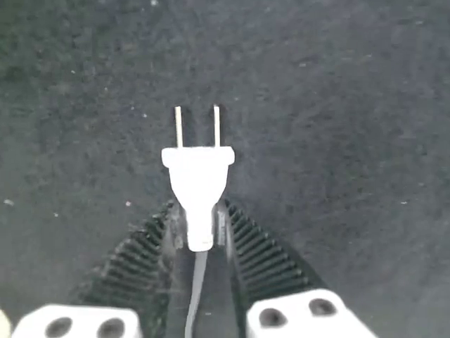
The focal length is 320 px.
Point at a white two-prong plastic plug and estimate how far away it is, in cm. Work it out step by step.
Pixel: (197, 168)
Edges: (171, 185), (228, 167)
Apparent span = sqrt((228 - 171)^2 + (185 - 167)^2) = 60 px
Real span ≈ 2.1 cm
Distance = focal length * real span / apparent span = 320 * 2.1 / 60 = 11.2 cm
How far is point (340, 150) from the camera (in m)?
0.12
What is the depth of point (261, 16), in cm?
9.9
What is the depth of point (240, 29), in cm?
10.0
